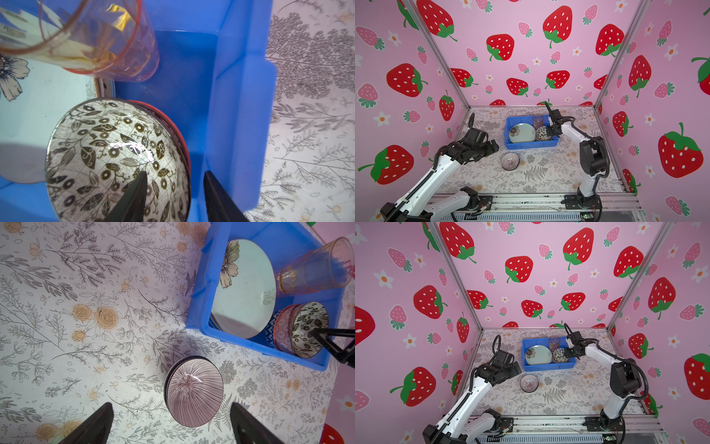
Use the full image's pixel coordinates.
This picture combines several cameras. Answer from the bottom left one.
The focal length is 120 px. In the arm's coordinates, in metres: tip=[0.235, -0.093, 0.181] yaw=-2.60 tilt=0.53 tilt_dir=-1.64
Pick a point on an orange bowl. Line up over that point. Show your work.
Orange bowl: pixel (282, 333)
Spot straight below the gripper: (143, 361)
Error right in the picture ≈ 0.289 m
Error up in the picture ≈ 0.054 m
Picture right, in the arm's axes = (cos(yaw), sin(yaw)) = (cos(-2.60), sin(-2.60)) = (-0.857, -0.516)
Picture up, in the arm's axes = (-sin(yaw), cos(yaw)) = (0.516, -0.857)
Move = error right × picture right + error up × picture up = 0.289 × (-0.857, -0.516) + 0.054 × (0.516, -0.857) = (-0.220, -0.195) m
New position = tip + move = (0.235, -0.093) + (-0.220, -0.195) = (0.015, -0.288) m
Length of the move = √((-0.220)² + (-0.195)²) = 0.294 m
Lined up before moving (within 0.02 m)? 0.294 ≥ 0.02, so no
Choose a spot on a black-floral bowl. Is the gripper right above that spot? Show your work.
Black-floral bowl: pixel (304, 318)
Spot straight below the gripper: (143, 361)
Error right in the picture ≈ 0.304 m
Error up in the picture ≈ 0.083 m
Picture right, in the arm's axes = (cos(yaw), sin(yaw)) = (cos(-2.60), sin(-2.60)) = (-0.857, -0.516)
Picture up, in the arm's axes = (-sin(yaw), cos(yaw)) = (0.516, -0.857)
Move = error right × picture right + error up × picture up = 0.304 × (-0.857, -0.516) + 0.083 × (0.516, -0.857) = (-0.218, -0.228) m
New position = tip + move = (0.235, -0.093) + (-0.218, -0.228) = (0.017, -0.321) m
Length of the move = √((-0.218)² + (-0.228)²) = 0.315 m
Lined up (within 0.02 m)? 0.315 ≥ 0.02, so no
